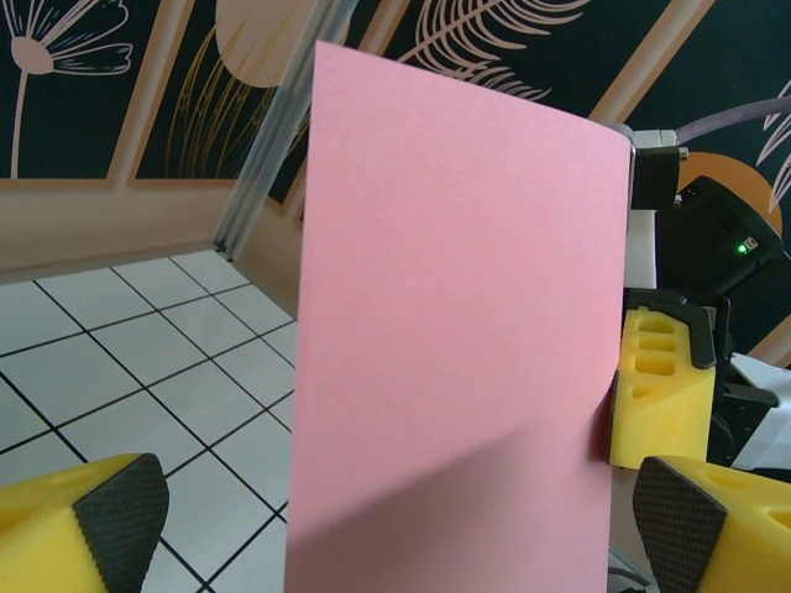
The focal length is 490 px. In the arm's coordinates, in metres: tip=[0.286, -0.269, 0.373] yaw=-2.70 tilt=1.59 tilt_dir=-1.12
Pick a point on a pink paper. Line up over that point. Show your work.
Pink paper: at (465, 219)
Where the gripper would land: (394, 485)
Offset right in the picture ≈ -0.011 m, ignoring height (the point only appears right of the landing spot because of the viewpoint)
Offset up in the picture ≈ 0.024 m
Picture right, in the arm's axes = (cos(yaw), sin(yaw)) = (cos(-2.70), sin(-2.70)) = (-0.904, -0.427)
Picture up, in the arm's axes = (-sin(yaw), cos(yaw)) = (0.427, -0.904)
Move = offset right · picture right + offset up · picture up = -0.011 · (-0.904, -0.427) + 0.024 · (0.427, -0.904) = (0.020, -0.017) m
New position = tip + move = (0.286, -0.269) + (0.020, -0.017) = (0.306, -0.286) m
Length of the move = √(0.020² + (-0.017)²) = 0.026 m
Lined up before the move (within 0.02 m)? 0.026 ≥ 0.02, so no
